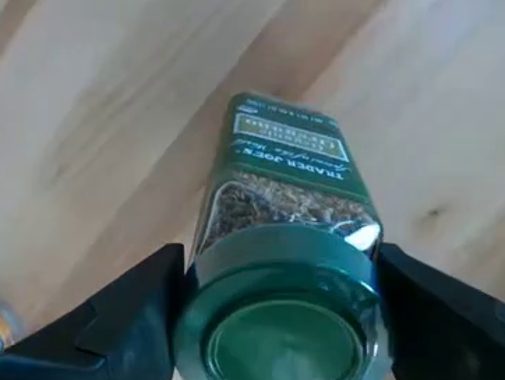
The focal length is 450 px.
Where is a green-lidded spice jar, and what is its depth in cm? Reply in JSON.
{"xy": [281, 334], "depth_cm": 8.5}
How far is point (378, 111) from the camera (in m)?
0.188
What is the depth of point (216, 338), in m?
0.085
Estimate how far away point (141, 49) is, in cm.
18.4
